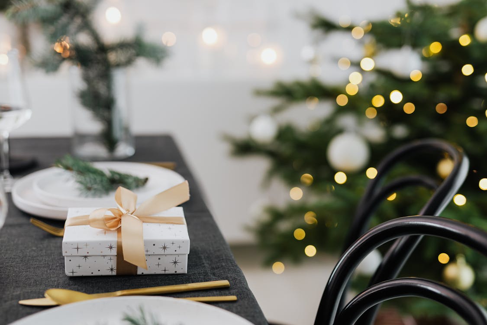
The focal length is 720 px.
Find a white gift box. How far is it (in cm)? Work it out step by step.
Pixel: (104, 246)
Edges: (62, 248), (189, 245)
Apparent span = √((189 − 62)² + (248 − 245)²) = 127 px
Real span ≈ 14.6 cm
Depth = focal length × real span ÷ apparent span = 720 × 14.6 ÷ 127 = 82.8 cm
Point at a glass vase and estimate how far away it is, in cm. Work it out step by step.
Pixel: (101, 114)
Edges: (96, 69), (105, 159)
Apparent span = √((105 − 96)² + (159 − 69)²) = 90 px
Real span ≈ 17.2 cm
Depth = focal length × real span ÷ apparent span = 720 × 17.2 ÷ 90 = 137.6 cm
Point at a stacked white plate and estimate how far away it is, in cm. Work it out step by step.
Pixel: (69, 193)
Edges: (13, 198), (181, 176)
Apparent span = √((181 − 13)² + (198 − 176)²) = 169 px
Real span ≈ 25.0 cm
Depth = focal length × real span ÷ apparent span = 720 × 25.0 ÷ 169 = 106.5 cm
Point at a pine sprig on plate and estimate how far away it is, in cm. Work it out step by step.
Pixel: (98, 177)
Edges: (54, 164), (143, 185)
Apparent span = √((143 − 54)² + (185 − 164)²) = 91 px
Real span ≈ 13.1 cm
Depth = focal length × real span ÷ apparent span = 720 × 13.1 ÷ 91 = 103.6 cm
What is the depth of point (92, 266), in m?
0.823
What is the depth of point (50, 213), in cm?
97.1
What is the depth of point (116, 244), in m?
0.825
